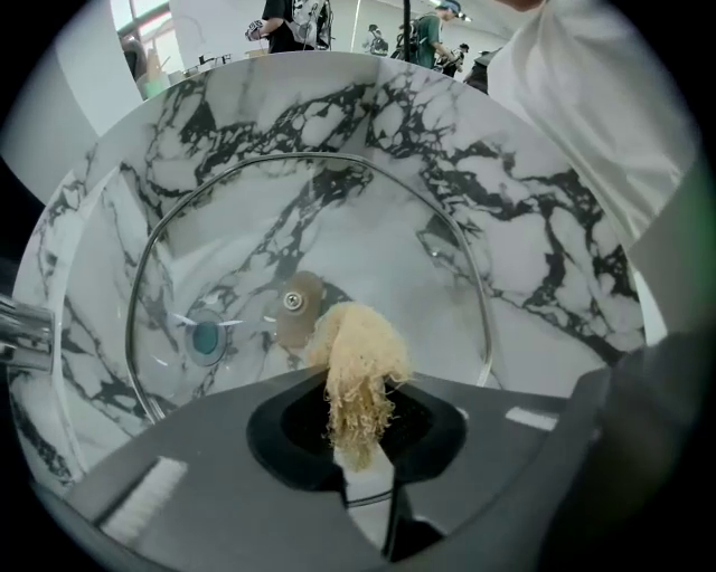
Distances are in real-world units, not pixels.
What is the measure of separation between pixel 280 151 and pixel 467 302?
300mm

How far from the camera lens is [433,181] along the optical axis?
145mm

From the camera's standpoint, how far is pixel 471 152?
9.6 cm

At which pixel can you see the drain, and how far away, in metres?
[205, 339], 0.141 metres

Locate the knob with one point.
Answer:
(293, 302)

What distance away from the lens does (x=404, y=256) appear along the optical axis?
193 millimetres

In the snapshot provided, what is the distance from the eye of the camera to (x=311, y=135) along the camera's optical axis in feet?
0.594

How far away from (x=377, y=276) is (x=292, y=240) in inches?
4.18

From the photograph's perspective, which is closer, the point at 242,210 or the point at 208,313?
the point at 208,313

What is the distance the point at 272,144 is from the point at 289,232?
0.126m

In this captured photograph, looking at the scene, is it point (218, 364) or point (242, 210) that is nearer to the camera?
point (218, 364)

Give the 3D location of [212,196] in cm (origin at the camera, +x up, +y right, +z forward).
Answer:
(12.9, -20.8, 18.9)

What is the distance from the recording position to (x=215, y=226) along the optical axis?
0.604 ft

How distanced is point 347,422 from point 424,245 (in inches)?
7.68

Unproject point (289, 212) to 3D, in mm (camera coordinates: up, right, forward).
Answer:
(90, -82, 200)

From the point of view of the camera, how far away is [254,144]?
0.159 meters

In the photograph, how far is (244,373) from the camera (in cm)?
13.6

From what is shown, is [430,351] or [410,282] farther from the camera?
[410,282]

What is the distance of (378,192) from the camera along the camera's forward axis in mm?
224
